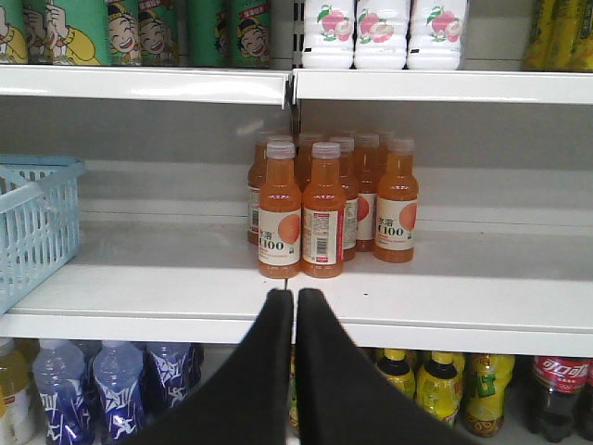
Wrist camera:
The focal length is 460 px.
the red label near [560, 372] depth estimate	72.8 centimeters
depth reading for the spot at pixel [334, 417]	6.4 centimeters
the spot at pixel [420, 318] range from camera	57.8 centimeters
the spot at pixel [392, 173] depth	71.1 centimeters
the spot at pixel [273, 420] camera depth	6.3 centimeters
